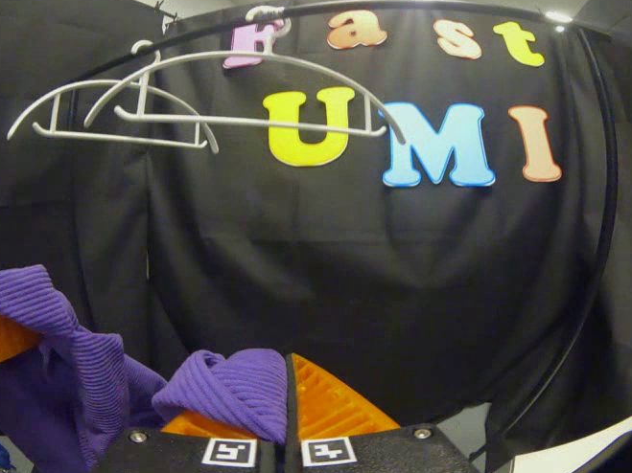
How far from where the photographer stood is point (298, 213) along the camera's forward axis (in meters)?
0.91

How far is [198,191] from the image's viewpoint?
99.8 cm

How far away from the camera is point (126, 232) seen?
3.038ft

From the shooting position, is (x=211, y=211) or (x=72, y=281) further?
(x=211, y=211)

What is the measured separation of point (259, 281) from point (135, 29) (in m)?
1.34

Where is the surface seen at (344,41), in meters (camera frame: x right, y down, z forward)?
(0.133, -0.814, 0.926)

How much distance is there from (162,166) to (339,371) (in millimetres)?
1014

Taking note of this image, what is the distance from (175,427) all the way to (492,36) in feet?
4.58

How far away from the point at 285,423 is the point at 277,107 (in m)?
1.05

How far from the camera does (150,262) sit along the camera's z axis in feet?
3.36

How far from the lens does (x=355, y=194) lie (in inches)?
34.74

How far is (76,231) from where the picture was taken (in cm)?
74.1

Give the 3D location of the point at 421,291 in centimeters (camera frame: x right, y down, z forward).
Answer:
(30.6, 18.2, 84.0)

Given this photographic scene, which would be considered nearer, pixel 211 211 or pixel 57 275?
pixel 57 275

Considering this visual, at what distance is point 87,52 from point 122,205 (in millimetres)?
699

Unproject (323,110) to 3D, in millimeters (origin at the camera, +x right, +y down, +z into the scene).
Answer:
(34, -466, 932)

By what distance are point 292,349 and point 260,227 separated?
44.8 cm

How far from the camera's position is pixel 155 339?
1.01 m

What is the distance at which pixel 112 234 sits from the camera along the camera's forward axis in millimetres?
873

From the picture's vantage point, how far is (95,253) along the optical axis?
80.4 cm

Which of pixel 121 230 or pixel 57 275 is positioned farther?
pixel 121 230
